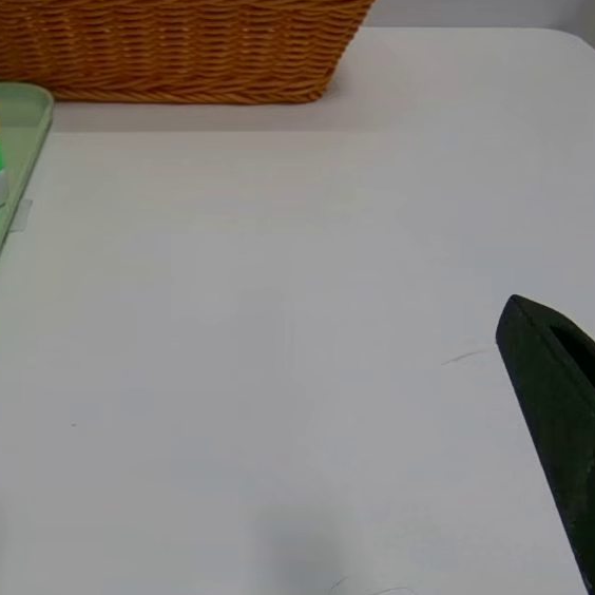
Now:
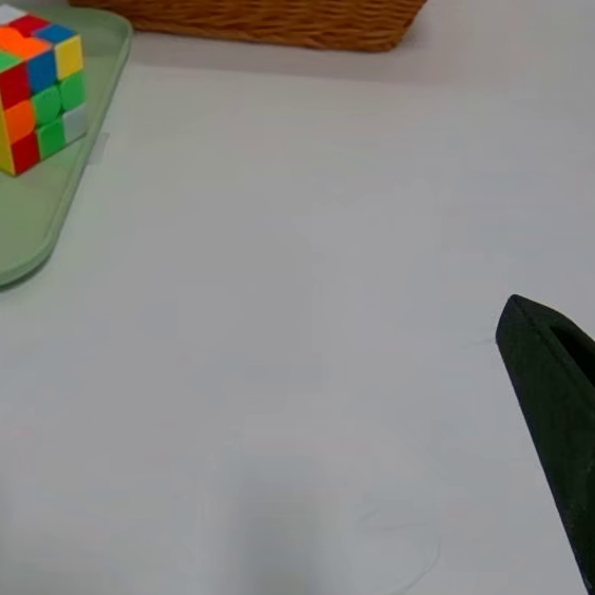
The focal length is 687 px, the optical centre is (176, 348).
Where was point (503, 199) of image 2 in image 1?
[445, 230]
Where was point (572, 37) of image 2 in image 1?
[490, 76]
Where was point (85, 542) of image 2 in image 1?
out of view
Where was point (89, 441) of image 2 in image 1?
[16, 528]
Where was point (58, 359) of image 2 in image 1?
out of view
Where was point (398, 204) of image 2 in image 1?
[338, 243]
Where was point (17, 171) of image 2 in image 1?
out of view
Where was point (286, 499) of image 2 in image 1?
[246, 572]
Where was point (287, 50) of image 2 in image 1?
[212, 107]
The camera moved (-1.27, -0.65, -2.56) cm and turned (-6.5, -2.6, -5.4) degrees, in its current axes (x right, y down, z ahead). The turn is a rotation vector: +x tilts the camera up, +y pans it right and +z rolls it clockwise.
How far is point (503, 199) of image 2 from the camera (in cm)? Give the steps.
Match in image 1: (445, 230)
Lens distortion: small
Without the rotation = (445, 230) rotated by (6.5, 2.6, 5.4) degrees = (503, 174)
Shift in y = 174 - 199 = -25 px
Pixels from centre = 174 - 348 = -174 px
Depth = (focal length * move down - pixels from centre * move ahead) / shift = (687 * (-0.65) - (-174) * (-2.56)) / (-25) = (-446.55 - 445.44) / (-25) = -891.99 / (-25) = 35.7 cm
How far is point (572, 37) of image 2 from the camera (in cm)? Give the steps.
Match in image 1: (490, 76)
Lens distortion: small
Without the rotation = (490, 76) rotated by (6.5, 2.6, 5.4) degrees = (576, 9)
Shift in y = 9 - 37 = -28 px
Pixels from centre = 9 - 348 = -339 px
Depth = (focal length * move down - pixels from centre * move ahead) / shift = (687 * (-0.65) - (-339) * (-2.56)) / (-28) = (-446.55 - 867.84) / (-28) = -1314.39 / (-28) = 46.9 cm
